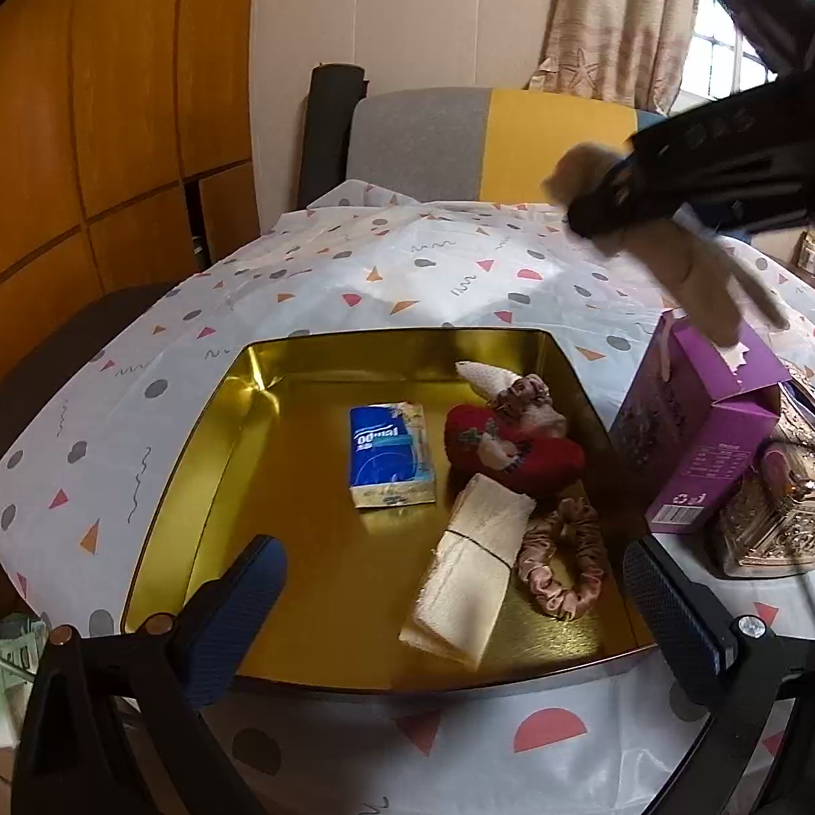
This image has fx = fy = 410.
With the origin at the pink scrunchie and x increasing to the left in the image, is the glove's x coordinate positive or negative?
1) negative
2) positive
Answer: 1
Someone behind the camera is looking at the red plush slipper. Which way should they turn their head to see the glove, right or left?
1) right
2) left
Answer: 1
Nudging the pink scrunchie so it sits nearer the image's vertical centre line means moving it which way, left or right?
1) right
2) left
Answer: 2
